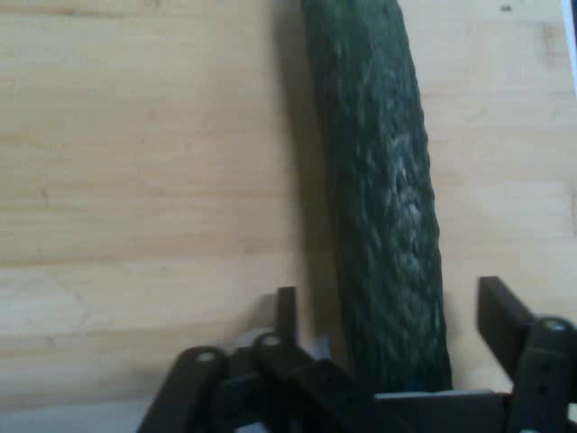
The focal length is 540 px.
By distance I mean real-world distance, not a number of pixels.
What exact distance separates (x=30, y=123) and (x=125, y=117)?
34 millimetres

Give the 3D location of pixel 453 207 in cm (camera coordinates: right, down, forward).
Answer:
(6.8, -0.3, 22.7)

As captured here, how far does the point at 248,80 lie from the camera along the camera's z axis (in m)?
0.221

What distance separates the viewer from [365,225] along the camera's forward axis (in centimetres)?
18.5

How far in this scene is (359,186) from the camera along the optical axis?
18.7 centimetres

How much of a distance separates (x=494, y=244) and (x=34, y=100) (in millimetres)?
189

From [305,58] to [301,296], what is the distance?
98 millimetres

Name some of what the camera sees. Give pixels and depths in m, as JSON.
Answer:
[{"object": "cucumber", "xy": [389, 208], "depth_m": 0.184}]

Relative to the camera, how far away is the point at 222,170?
0.213 m

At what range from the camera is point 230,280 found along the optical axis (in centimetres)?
20.6

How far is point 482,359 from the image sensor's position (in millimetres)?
218

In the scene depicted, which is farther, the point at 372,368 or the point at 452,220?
the point at 452,220

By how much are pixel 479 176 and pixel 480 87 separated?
4.0 centimetres

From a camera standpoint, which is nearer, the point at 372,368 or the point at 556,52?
the point at 372,368

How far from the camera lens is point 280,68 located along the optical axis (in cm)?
22.5

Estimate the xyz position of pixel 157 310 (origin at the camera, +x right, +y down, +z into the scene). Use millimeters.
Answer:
(-48, 35, 200)

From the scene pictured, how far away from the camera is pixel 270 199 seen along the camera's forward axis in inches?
8.43
